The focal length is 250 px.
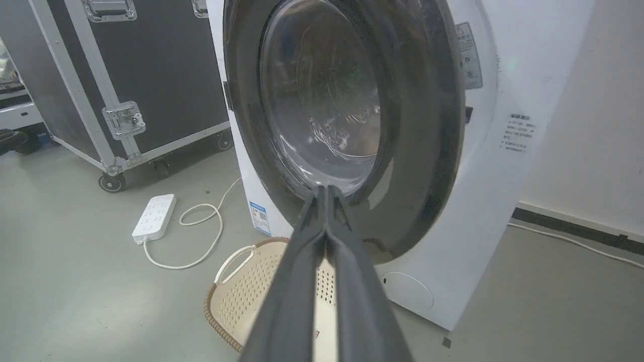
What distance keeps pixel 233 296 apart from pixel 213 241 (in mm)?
322

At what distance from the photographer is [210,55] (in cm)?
114.4

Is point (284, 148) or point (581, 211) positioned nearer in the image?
point (284, 148)

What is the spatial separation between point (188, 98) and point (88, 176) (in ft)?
2.369

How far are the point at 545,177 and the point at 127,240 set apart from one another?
4.605 feet

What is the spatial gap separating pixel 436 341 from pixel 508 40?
58.6 cm

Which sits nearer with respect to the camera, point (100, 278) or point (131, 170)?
point (100, 278)

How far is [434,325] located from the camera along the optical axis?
22.13 inches

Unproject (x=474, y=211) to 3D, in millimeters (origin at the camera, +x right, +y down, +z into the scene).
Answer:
(235, 50, 370)

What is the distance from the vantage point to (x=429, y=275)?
1.573ft

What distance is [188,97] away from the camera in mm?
1127

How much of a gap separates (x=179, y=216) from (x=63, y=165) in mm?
1097

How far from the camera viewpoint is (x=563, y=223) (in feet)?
2.507

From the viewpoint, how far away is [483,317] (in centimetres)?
57.1

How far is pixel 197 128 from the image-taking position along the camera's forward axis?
47.77 inches

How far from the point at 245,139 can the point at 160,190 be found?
31.18 inches

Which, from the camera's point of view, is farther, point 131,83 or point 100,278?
point 131,83

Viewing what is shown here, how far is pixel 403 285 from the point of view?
21.06 inches

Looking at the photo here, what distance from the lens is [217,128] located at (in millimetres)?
1310

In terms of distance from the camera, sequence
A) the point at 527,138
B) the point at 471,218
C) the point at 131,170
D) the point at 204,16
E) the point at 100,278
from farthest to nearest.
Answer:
the point at 131,170 > the point at 204,16 > the point at 100,278 > the point at 471,218 > the point at 527,138

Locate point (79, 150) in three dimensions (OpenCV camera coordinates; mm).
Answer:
(-1073, -131, 1054)

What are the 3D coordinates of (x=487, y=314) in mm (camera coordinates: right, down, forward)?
(405, 329, 577)

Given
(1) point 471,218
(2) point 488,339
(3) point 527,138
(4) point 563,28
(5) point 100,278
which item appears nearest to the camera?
(4) point 563,28
